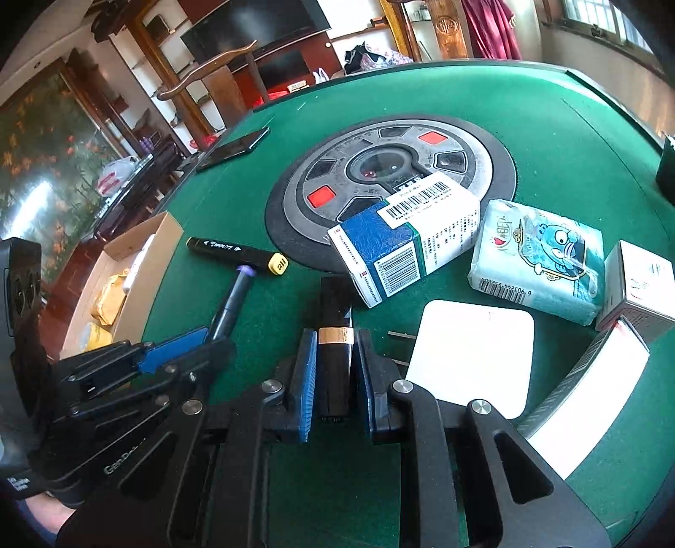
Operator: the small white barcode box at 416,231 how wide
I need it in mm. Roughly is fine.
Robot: 45
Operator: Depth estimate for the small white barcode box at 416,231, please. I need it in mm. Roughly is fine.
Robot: 111
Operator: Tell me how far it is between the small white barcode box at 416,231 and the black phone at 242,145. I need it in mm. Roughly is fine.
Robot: 375
